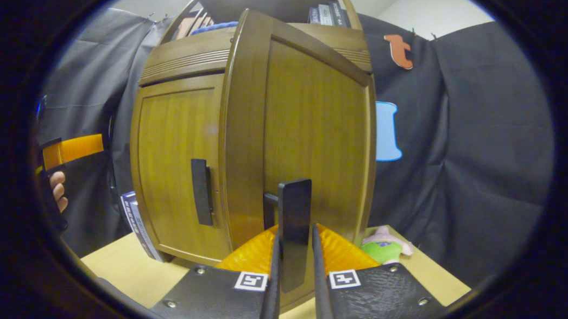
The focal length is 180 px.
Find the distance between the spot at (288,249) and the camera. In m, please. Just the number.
0.119
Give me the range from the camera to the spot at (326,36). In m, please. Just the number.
0.274
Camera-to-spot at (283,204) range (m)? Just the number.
0.119
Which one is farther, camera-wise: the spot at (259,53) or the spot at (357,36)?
spot at (357,36)
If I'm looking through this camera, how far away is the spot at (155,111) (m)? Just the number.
0.304
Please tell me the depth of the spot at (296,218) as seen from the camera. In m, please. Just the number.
0.127
